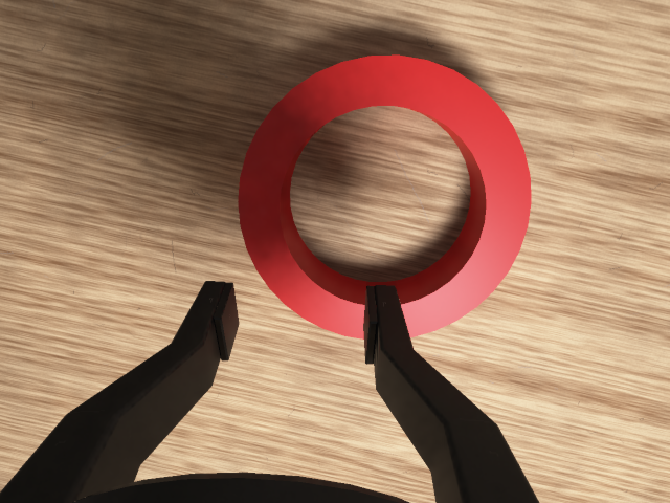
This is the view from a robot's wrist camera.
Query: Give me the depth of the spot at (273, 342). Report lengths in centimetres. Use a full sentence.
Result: Seen from the camera, the spot at (273, 342) lies at a depth of 20.6cm.
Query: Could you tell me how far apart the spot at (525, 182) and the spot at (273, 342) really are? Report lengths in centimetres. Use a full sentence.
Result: The direct distance between the spot at (525, 182) and the spot at (273, 342) works out to 13.1cm.
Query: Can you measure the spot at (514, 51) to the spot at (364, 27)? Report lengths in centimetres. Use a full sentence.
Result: The 3D distance between the spot at (514, 51) and the spot at (364, 27) comes to 5.6cm.
